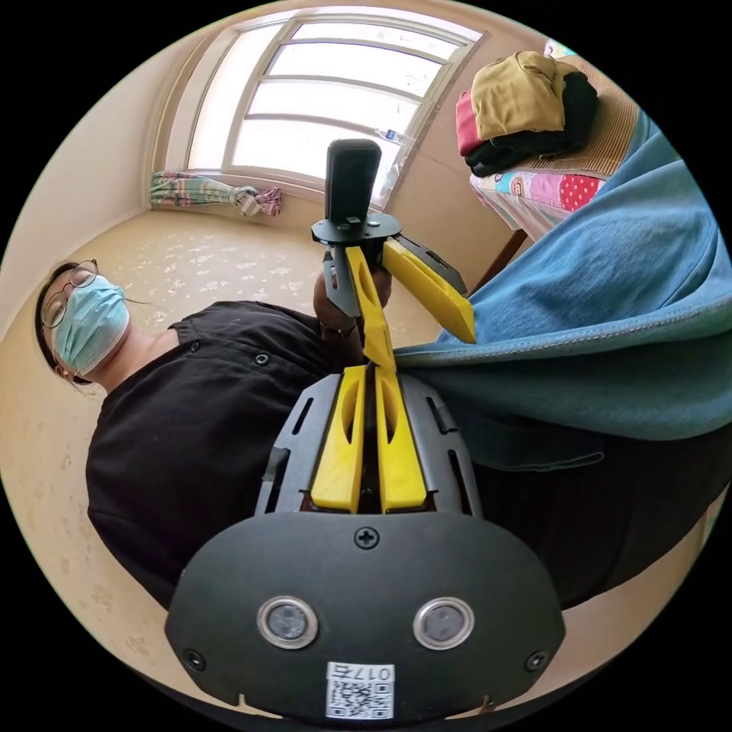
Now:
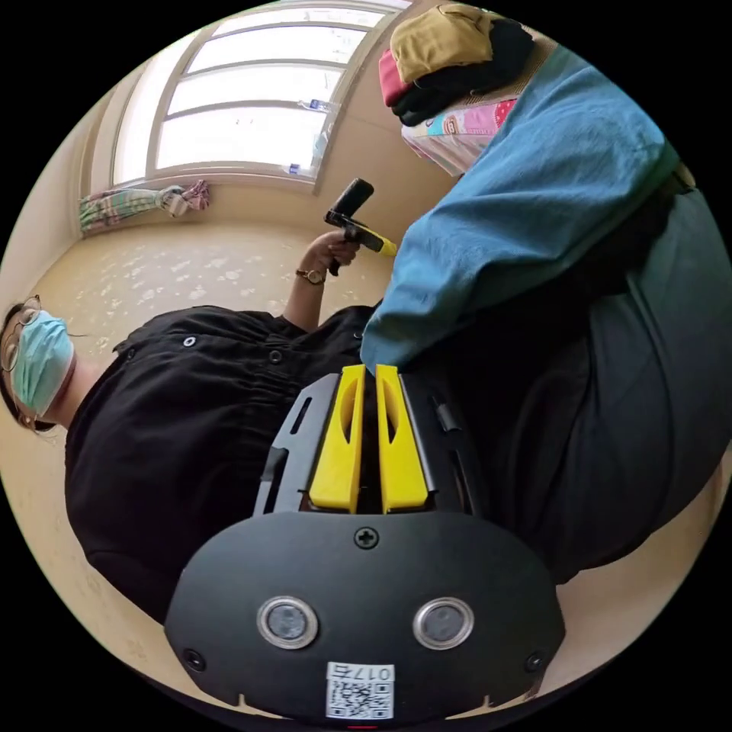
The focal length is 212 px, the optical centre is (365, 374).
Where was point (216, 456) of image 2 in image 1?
hidden
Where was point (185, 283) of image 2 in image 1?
[249, 283]
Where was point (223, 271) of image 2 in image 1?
[286, 281]
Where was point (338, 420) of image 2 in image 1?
moved
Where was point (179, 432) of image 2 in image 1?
[258, 434]
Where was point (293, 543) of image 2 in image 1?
on the gripper
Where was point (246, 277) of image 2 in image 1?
[307, 291]
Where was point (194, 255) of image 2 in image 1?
[260, 258]
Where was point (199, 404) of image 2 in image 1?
[278, 414]
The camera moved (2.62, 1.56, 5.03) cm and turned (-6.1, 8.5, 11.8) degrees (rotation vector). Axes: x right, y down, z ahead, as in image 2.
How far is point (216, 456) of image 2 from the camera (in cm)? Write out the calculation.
In image 1: hidden, so can't triangulate
Estimated depth ≈ 13.1 cm
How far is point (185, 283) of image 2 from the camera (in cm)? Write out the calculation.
In image 1: (249, 283)
Lens distortion: too large to triangulate
Estimated depth ≈ 64.1 cm
